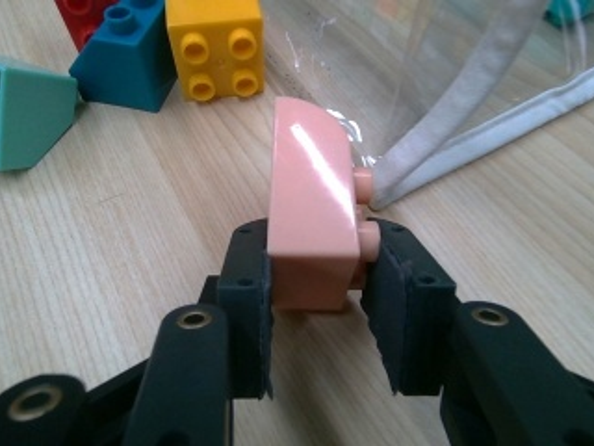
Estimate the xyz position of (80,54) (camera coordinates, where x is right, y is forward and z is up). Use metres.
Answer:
(-0.074, 0.135, 0.058)

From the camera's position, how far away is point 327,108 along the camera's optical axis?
15.7 centimetres

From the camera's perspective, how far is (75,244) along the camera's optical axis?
0.398 feet

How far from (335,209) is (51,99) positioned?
0.110 metres

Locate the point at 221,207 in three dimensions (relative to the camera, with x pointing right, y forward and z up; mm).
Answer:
(-25, 131, 5)

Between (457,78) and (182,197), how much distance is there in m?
0.089

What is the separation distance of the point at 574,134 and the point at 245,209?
128 mm

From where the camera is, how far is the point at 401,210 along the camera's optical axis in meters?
0.134

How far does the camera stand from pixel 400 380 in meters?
0.075

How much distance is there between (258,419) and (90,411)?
0.053 metres

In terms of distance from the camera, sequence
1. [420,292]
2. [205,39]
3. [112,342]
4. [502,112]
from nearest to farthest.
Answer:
1. [420,292]
2. [112,342]
3. [205,39]
4. [502,112]

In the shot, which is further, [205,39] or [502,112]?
[502,112]

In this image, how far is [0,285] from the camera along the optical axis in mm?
113

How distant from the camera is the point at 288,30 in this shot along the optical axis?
18.2cm

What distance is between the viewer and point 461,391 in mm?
68

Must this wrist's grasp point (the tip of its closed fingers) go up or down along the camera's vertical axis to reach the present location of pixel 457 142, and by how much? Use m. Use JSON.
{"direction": "up", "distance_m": 0.037}

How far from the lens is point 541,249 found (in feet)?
0.421

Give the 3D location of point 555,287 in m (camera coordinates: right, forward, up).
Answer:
(0.077, 0.122, -0.019)

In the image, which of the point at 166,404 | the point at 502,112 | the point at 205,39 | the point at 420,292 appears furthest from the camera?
the point at 502,112

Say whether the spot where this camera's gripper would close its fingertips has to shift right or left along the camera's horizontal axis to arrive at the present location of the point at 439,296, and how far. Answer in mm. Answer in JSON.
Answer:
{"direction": "right", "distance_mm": 19}

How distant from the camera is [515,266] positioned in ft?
0.410

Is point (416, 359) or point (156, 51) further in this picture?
point (156, 51)

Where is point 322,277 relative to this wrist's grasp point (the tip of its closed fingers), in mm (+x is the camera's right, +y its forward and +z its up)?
(0, -28, -3)

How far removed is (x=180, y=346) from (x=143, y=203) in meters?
0.081

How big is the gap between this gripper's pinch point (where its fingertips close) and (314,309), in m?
0.016

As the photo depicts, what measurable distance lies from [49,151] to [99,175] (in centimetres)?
2.3
